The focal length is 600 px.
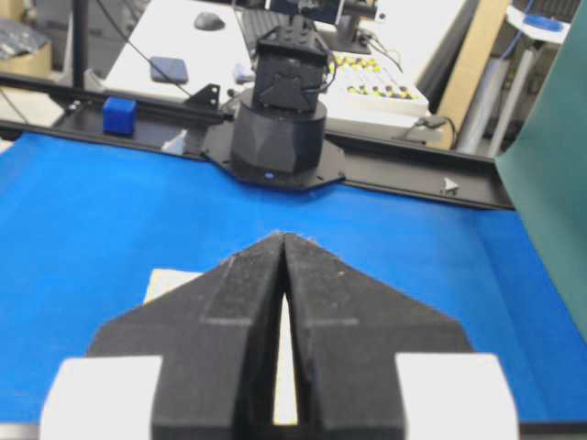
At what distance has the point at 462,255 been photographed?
722 mm

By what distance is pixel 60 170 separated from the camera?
2.372ft

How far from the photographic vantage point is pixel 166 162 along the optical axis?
0.79 meters

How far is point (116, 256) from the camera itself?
0.60m

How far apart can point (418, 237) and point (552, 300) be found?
0.581 feet

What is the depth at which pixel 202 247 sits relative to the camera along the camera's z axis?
639 millimetres

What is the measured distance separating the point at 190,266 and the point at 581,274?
0.38 metres

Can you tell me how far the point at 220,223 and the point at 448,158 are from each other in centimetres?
43.1

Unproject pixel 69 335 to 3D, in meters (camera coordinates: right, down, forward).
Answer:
(-0.185, 0.089, 0.499)

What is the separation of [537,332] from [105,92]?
0.70 m

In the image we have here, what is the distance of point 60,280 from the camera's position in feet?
1.82

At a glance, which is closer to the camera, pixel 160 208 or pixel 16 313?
pixel 16 313

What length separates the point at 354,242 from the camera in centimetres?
70.3

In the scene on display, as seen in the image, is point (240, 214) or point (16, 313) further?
point (240, 214)

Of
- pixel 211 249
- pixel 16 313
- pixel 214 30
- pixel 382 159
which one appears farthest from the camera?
pixel 214 30

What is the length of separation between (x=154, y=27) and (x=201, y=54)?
0.18m

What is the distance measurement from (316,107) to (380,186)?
14.9 centimetres

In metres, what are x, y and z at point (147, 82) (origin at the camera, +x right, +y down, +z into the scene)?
(-0.242, -0.247, 1.013)

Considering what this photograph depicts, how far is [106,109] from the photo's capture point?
814 millimetres

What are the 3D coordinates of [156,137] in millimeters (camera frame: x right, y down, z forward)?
(-190, -130, 848)

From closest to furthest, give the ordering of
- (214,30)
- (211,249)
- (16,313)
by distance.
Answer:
(16,313), (211,249), (214,30)

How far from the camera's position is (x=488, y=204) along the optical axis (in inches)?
32.74
